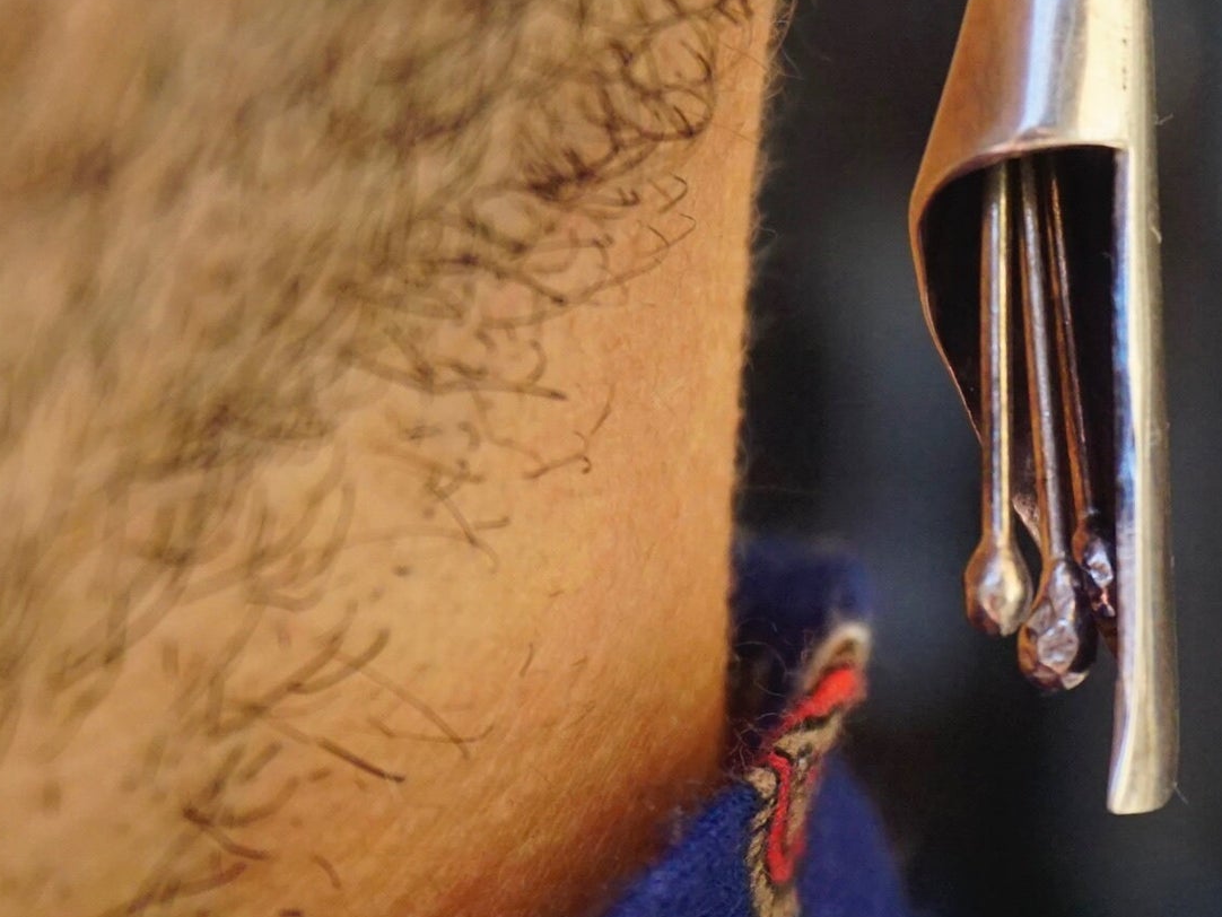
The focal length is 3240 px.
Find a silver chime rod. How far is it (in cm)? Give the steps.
Pixel: (1044, 407)
Edge pixels: (1030, 160), (1061, 688)
Size in the image = sqrt((1061 - 1030)^2 + (688 - 160)^2) = 529 px
Physical size ≈ 1.9 cm
Depth = focal length * physical size / size in the image = 3240 * 1.9 / 529 = 11.6 cm
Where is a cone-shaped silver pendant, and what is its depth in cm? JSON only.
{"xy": [1061, 256], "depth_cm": 11.8}
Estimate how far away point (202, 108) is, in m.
0.098
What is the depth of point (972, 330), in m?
0.119
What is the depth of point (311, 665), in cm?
10.3
